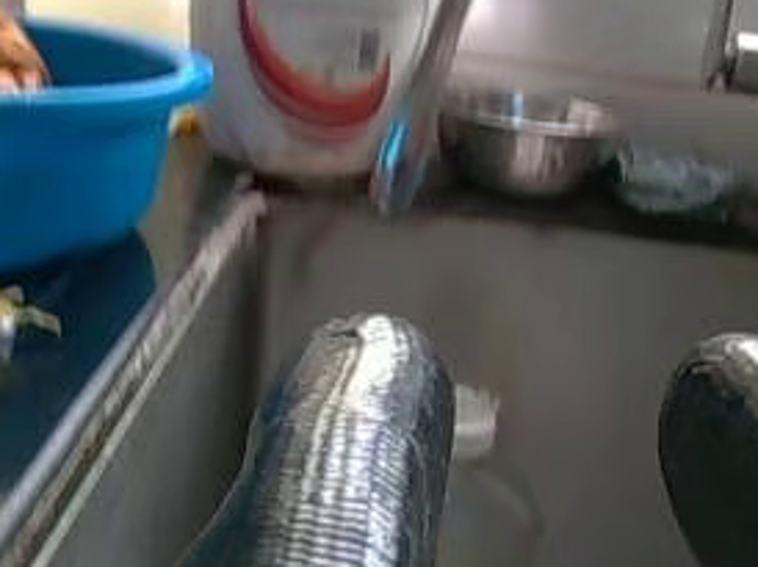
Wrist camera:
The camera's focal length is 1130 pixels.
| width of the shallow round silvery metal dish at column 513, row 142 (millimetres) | 71 |
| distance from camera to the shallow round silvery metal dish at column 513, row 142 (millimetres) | 462 |
